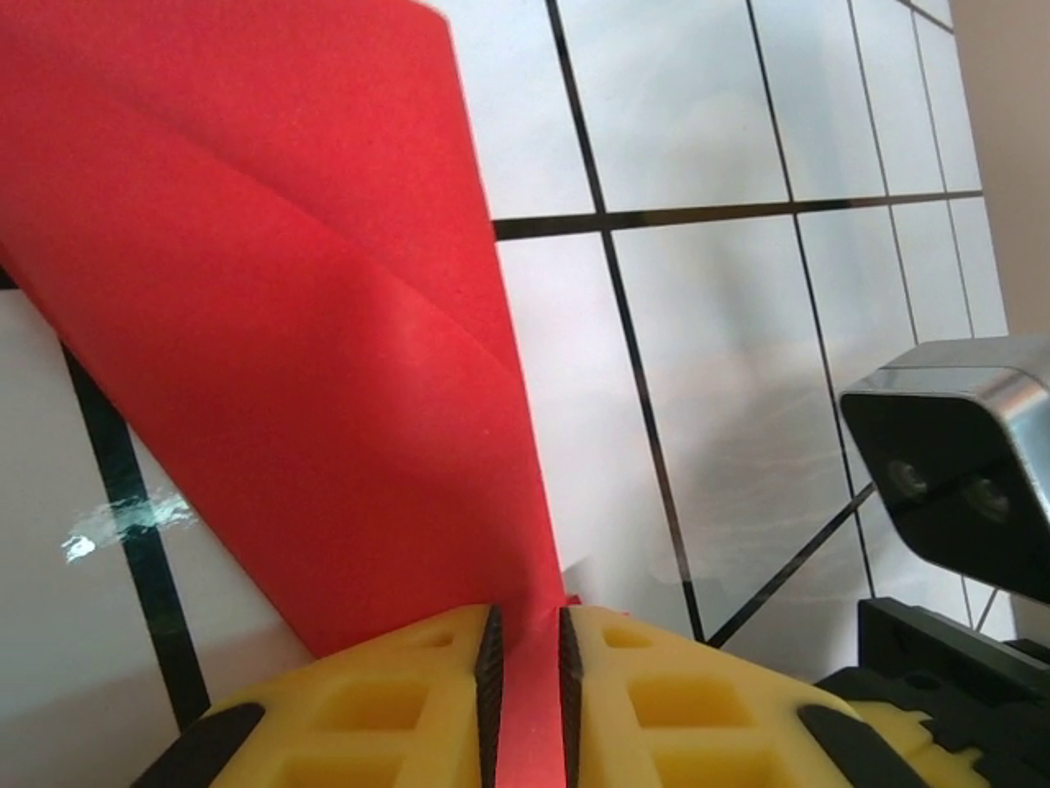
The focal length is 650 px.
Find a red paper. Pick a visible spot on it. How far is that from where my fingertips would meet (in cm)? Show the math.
Where the fingertips would meet: pixel (531, 634), depth ≈ 9.4 cm
Red paper: pixel (246, 225), depth ≈ 7.5 cm
Forward = object depth - fingertip depth = 7.5 - 9.4 = -1.9 cm
Right of the fingertips ≈ -3.4 cm
Down from the fingertips ≈ -5.4 cm
Distance = sqrt(forward^2 + right^2 + down^2) = sqrt((-1.9)^2 + (-3.4)^2 + (-5.4)^2) = 6.7 cm
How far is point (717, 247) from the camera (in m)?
0.173
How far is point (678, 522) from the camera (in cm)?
14.7
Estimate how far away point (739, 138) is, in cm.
18.7
